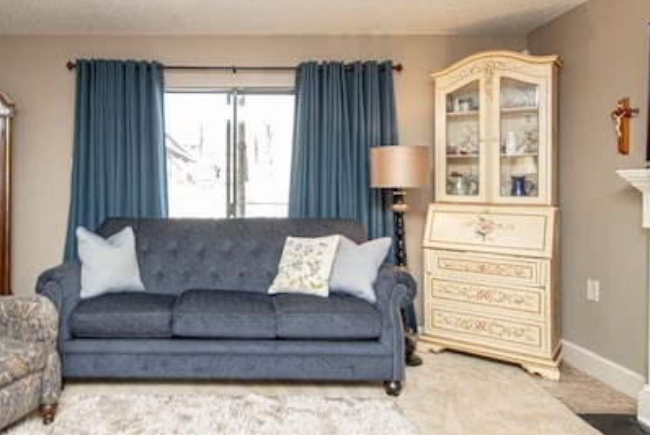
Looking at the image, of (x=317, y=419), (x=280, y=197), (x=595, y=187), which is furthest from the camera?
(x=280, y=197)

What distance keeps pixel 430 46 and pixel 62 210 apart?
3349 mm

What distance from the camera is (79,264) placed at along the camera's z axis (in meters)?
2.88

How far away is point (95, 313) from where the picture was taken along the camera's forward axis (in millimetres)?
2665

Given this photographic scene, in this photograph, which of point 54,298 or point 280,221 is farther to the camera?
point 280,221

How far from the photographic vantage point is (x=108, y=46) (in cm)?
368

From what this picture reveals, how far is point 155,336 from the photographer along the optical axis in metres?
2.74

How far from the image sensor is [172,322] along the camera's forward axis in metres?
2.75

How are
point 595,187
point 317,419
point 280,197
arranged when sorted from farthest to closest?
point 280,197, point 595,187, point 317,419

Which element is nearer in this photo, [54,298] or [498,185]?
[54,298]

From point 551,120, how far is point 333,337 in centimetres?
208

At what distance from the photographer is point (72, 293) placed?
2.72 metres

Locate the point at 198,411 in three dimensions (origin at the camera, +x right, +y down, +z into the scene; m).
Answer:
(-0.68, 1.02, 2.55)

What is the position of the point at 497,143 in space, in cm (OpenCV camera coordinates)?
(121, -54, 356)

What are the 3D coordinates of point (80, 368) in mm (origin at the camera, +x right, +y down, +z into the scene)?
(-1433, 882, 2694)

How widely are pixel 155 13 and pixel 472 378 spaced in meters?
3.30

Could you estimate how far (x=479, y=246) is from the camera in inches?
139

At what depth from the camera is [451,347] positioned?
3.67m

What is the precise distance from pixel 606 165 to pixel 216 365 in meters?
2.76

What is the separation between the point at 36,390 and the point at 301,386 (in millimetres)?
1465

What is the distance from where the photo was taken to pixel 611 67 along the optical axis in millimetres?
3208

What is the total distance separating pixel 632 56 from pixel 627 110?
0.33 metres

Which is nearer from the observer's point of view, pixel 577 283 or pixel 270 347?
pixel 270 347
